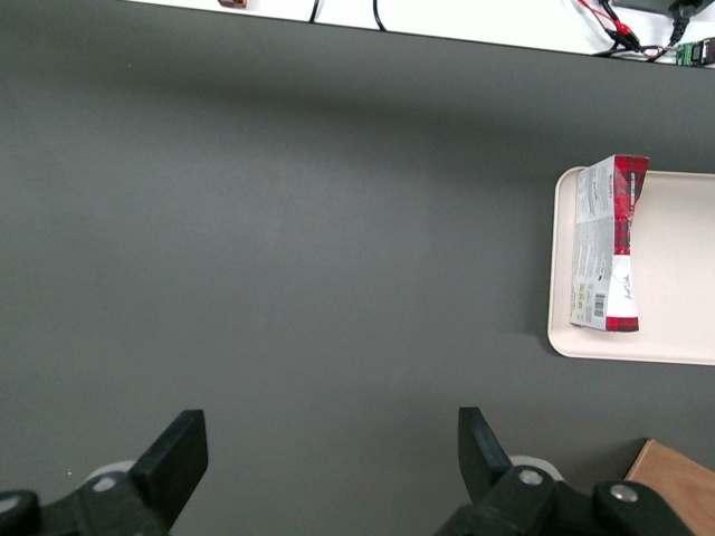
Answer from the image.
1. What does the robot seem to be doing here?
It may be handling a package on a tabletop, though the gripper is empty and the exact task isn't clear.
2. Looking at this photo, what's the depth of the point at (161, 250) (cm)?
About 62.0cm
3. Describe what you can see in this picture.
A grey surface holds a pale tray with a red plaid and white package on it, with black gripper parts and a piece of wood at the bottom and some cables at the top.
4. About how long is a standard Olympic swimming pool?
An Olympic swimming pool is 50 metres long.
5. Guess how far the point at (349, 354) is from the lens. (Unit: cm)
About 61.5cm
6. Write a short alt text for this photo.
A red and white package rests on a pale tray on a grey surface, with black gripper parts along the bottom edge.
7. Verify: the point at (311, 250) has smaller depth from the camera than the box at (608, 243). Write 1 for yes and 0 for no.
0
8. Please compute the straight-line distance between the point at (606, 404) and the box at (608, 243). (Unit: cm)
About 24.0cm
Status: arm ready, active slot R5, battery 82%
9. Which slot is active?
Slot R5
